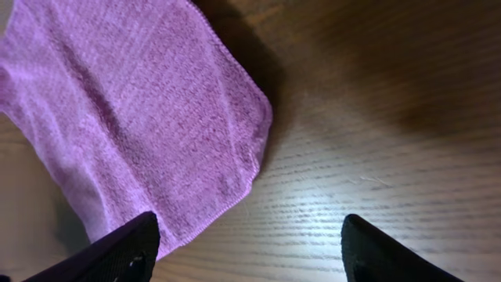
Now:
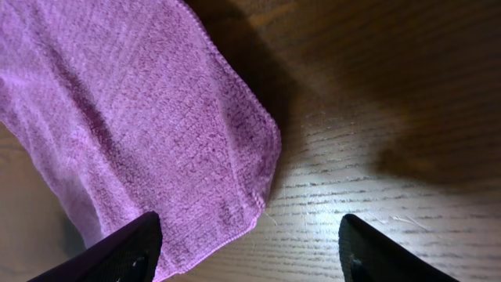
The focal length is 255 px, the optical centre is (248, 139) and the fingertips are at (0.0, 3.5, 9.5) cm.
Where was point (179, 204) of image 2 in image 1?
[181, 182]
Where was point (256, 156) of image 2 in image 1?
[251, 128]
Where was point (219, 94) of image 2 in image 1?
[222, 77]
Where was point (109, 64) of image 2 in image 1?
[119, 58]
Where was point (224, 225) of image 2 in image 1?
[222, 196]
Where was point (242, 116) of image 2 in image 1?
[240, 95]
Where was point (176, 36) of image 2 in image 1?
[183, 32]
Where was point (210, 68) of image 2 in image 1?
[215, 56]
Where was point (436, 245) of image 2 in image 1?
[395, 198]
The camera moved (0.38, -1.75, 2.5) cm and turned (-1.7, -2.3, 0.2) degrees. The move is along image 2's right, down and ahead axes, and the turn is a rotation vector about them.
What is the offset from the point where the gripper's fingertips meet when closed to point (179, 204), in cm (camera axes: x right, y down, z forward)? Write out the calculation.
Match in image 1: (181, 182)
Lens distortion: small
Corrected for the turn = (181, 182) rotated by (1.7, 2.3, -0.2) degrees = (192, 174)
Disparity in y = 174 - 204 = -30 px
Pixels from centre = 174 - 139 = 35 px
Depth = (focal length · move down - pixels from centre · move ahead) / disparity = (255 · (-1.75) - 35 · 2.5) / (-30) = (-446.25 - 87.5) / (-30) = -533.75 / (-30) = 17.8 cm
Right of the camera = (x - centre x) · depth / focal length = (179 - 248) · 17.8 / 255 = -4.8 cm
Down from the camera = (y - centre y) · depth / focal length = (204 - 139) · 17.8 / 255 = 4.5 cm
From the fingertips = (right, down, depth) - fingertips = (-4.8, 4.5, 17.8) - (0.0, 3.5, 9.5) = (-4.8, 1.0, 8.3) cm
Between the fingers? no
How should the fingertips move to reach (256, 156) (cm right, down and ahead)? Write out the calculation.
Match in image 1: (251, 128)
Lens distortion: small
Corrected for the turn = (251, 128) rotated by (1.7, 2.3, -0.2) degrees = (261, 120)
Disparity in y = 120 - 156 = -36 px
Pixels from centre = 120 - 139 = -19 px
Depth = (focal length · move down - pixels from centre · move ahead) / disparity = (255 · (-1.75) - (-19) · 2.5) / (-36) = (-446.25 - (-47.5)) / (-36) = -398.75 / (-36) = 11.1 cm
Right of the camera = (x - centre x) · depth / focal length = (256 - 248) · 11.1 / 255 = 0.3 cm
Down from the camera = (y - centre y) · depth / focal length = (156 - 139) · 11.1 / 255 = 0.7 cm
From the fingertips = (right, down, depth) - fingertips = (0.3, 0.7, 11.1) - (0.0, 3.5, 9.5) = (0.3, -2.8, 1.6) cm
Between the fingers? no
